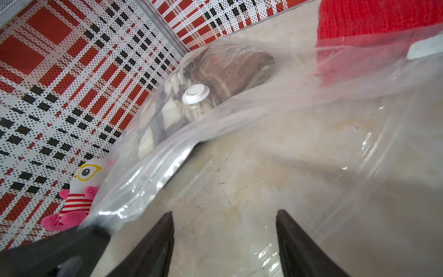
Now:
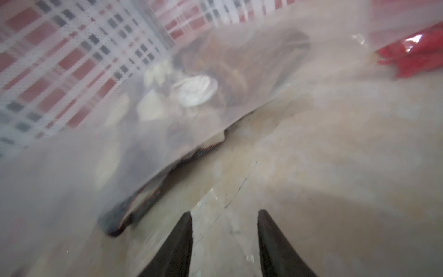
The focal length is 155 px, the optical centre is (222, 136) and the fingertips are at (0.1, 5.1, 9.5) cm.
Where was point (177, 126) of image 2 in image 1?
[186, 119]
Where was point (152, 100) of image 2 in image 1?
[170, 105]
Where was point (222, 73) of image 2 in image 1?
[215, 84]
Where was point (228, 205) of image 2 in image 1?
[219, 169]
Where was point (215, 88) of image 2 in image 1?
[208, 92]
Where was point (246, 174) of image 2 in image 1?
[230, 151]
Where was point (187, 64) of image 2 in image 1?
[194, 76]
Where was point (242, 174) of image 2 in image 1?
[228, 151]
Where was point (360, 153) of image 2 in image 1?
[293, 135]
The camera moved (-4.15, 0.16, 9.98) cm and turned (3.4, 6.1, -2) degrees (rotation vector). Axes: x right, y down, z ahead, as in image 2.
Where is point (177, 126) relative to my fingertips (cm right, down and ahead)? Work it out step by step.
Same point in image 1: (186, 119)
Lens distortion: small
With the camera's turn undone = (186, 119) rotated by (-3.4, -6.1, 2) degrees = (169, 126)
Shift in x = 169 - 177 = -8 px, too small to triangulate
Depth by eye: about 17.4 cm
Right of the camera = (x - centre x) * depth / focal length = (177 - 222) * 17.4 / 155 = -5.1 cm
Down from the camera = (y - centre y) * depth / focal length = (126 - 136) * 17.4 / 155 = -1.1 cm
Offset = (right, down, depth) - fingertips = (-5.1, -1.1, 17.4) - (0.1, 5.1, 9.5) = (-5.2, -6.2, 7.9) cm
Between the fingers? no
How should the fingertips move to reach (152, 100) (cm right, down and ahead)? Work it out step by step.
Same point in image 1: (170, 105)
Lens distortion: small, but non-square pixels can throw off triangulation
Depth by eye: about 22.1 cm
Right of the camera: about -10.0 cm
Down from the camera: about -4.8 cm
Offset = (right, down, depth) - fingertips = (-10.0, -4.8, 22.1) - (0.1, 5.1, 9.5) = (-10.1, -9.9, 12.6) cm
Between the fingers? no
